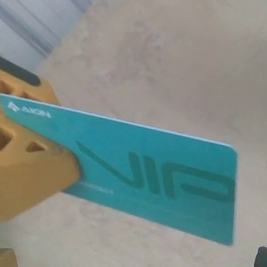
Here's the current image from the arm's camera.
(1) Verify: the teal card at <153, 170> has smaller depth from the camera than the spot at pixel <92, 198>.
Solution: Yes
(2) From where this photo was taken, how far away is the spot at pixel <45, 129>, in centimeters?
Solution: 14.1 cm, roughly.
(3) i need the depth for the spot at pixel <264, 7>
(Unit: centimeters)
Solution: It's about 45.0 cm away.
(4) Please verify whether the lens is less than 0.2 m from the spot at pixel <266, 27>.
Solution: No
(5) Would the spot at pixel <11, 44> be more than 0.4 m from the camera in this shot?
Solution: Yes
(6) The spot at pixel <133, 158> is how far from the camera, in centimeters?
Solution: About 13.1 cm.
